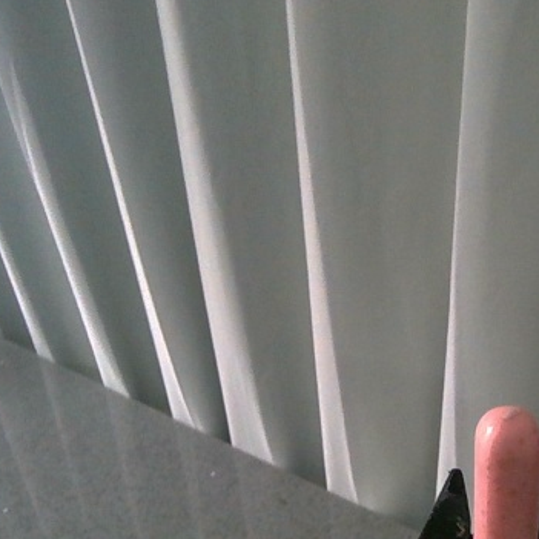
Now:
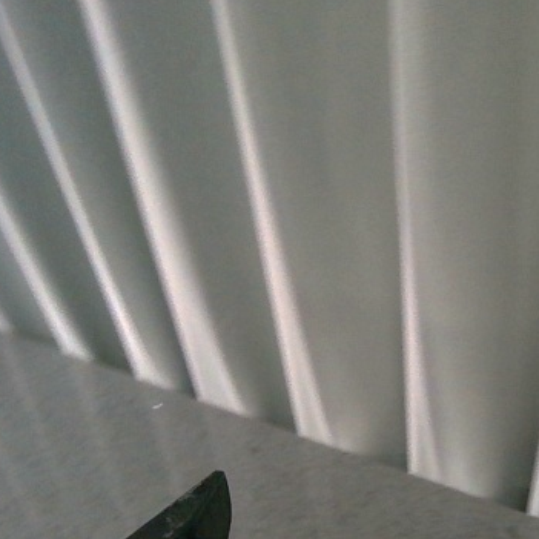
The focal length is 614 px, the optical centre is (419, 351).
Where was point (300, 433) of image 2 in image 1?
[328, 488]
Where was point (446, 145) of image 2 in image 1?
[497, 243]
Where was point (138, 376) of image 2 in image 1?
[175, 417]
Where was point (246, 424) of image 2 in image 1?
[276, 475]
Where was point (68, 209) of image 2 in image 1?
[125, 255]
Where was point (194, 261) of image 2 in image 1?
[242, 318]
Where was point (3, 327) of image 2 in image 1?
[48, 355]
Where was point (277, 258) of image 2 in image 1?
[324, 326]
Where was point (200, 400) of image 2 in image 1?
[233, 446]
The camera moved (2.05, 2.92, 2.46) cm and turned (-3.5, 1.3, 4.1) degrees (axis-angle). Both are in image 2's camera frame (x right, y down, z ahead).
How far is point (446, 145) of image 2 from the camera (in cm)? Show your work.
Match in image 1: (497, 243)
Lens distortion: small
Without the rotation = (497, 243) rotated by (3.5, -1.3, -4.1) degrees = (474, 199)
Parallax in y = 199 - 145 = 54 px
Pixels from centre = 199 - 351 = -152 px
Depth = (focal length * move down - pixels from centre * move ahead) / parallax = (614 * 2.92 - (-152) * 2.46) / 54 = (1792.88 - (-373.92)) / 54 = 2166.8 / 54 = 40.1 cm
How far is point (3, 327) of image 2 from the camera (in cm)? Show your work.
Match in image 1: (48, 355)
Lens distortion: too large to triangulate
Estimated depth ~ 91.8 cm
